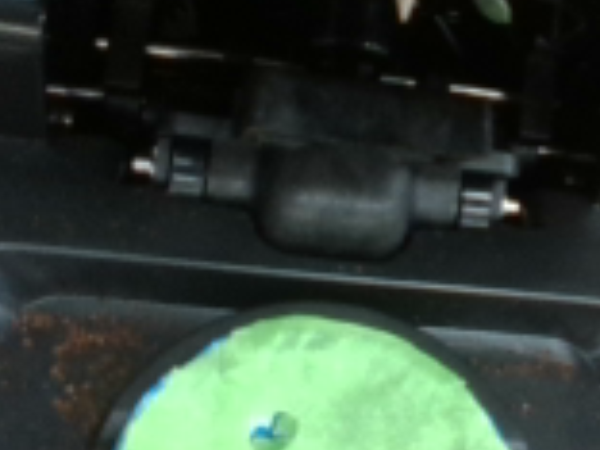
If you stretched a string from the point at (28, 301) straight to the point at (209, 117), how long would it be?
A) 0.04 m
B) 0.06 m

A) 0.04 m

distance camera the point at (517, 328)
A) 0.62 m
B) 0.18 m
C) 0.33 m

B) 0.18 m

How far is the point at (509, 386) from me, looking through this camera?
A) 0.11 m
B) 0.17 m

B) 0.17 m

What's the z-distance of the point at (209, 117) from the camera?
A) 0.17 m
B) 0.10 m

A) 0.17 m

